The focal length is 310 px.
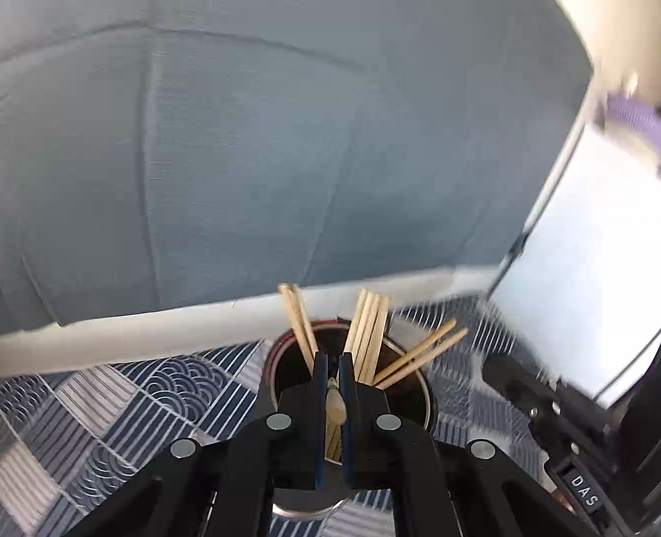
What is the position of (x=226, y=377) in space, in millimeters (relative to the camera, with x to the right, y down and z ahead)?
(-114, 117, 308)

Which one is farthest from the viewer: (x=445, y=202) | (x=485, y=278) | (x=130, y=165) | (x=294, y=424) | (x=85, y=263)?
(x=485, y=278)

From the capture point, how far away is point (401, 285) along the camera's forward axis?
0.55 meters

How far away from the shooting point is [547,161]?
1.753 feet

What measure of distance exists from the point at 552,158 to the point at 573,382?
0.58 m

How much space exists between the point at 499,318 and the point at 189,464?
575 mm

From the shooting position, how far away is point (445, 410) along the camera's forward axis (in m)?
0.35

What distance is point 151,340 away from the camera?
0.31 m

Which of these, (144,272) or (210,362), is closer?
(144,272)

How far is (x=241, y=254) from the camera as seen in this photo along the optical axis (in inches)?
13.37

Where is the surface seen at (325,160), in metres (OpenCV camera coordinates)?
(-0.005, -0.113, 0.309)

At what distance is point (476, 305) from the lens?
51.4 cm

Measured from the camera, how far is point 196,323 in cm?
35.3

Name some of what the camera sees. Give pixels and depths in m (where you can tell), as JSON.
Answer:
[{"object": "dark cup", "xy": [281, 359], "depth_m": 0.170}, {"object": "loose chopstick", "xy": [333, 402]}]

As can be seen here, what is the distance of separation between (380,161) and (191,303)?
0.28 metres

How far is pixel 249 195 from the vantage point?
0.967ft

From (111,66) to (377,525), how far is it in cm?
46.1

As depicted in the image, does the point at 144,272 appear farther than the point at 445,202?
No
